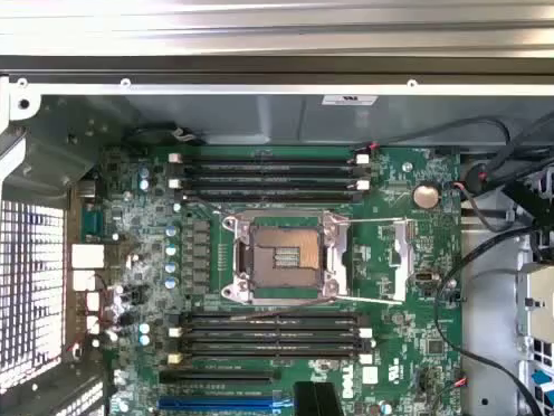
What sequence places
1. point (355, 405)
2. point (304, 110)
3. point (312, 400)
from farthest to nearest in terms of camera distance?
point (355, 405)
point (304, 110)
point (312, 400)

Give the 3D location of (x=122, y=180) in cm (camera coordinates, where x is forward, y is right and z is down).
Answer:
(36.4, -12.7, -2.2)

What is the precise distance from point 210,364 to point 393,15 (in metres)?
0.33

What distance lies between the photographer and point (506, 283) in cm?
36.4

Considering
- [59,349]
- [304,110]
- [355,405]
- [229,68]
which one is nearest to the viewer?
[229,68]

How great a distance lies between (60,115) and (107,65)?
0.06 m

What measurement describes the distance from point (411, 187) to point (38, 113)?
0.27 meters

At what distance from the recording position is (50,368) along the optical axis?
300mm

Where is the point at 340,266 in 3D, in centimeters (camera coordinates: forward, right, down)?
(34.6, 5.0, 4.7)

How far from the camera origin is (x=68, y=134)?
274 mm

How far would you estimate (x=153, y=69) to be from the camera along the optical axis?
0.21 m

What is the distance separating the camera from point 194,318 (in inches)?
13.84

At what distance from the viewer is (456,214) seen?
1.174 feet

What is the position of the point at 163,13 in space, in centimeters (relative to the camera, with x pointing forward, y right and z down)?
(39.5, -10.0, -17.1)

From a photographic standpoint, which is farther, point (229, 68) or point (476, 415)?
point (476, 415)

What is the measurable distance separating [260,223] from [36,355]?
0.18 m

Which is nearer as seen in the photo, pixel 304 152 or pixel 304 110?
pixel 304 110

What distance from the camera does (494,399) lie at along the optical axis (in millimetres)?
356

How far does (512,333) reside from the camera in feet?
1.18

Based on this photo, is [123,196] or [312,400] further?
[123,196]

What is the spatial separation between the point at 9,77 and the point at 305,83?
143mm

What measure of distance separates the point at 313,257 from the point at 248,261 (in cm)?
5.3

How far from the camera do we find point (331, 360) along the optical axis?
0.35 meters
